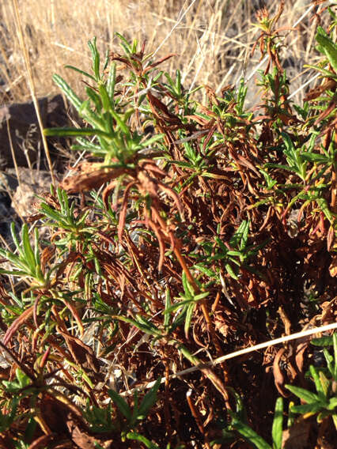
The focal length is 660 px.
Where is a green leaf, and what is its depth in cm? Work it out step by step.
Position in the image: (74, 132)
Opposite edges: (43, 131), (109, 134)
Span in pixels = sqrt((109 - 43)**2 + (134 - 131)**2) = 66 px
True span ~ 4.0 cm
Depth = focal length * true span / span in pixels = 660 * 4.0 / 66 = 40.0 cm
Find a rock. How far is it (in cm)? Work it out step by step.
Position in the image: (30, 190)
Opposite edges: (18, 214), (39, 170)
Span in pixels = sqrt((39 - 18)**2 + (214 - 170)**2) = 49 px
True span ~ 6.8 cm
Depth = focal length * true span / span in pixels = 660 * 6.8 / 49 = 91.6 cm
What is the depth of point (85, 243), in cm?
46.5
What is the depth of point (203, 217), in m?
0.514
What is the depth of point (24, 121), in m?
1.109
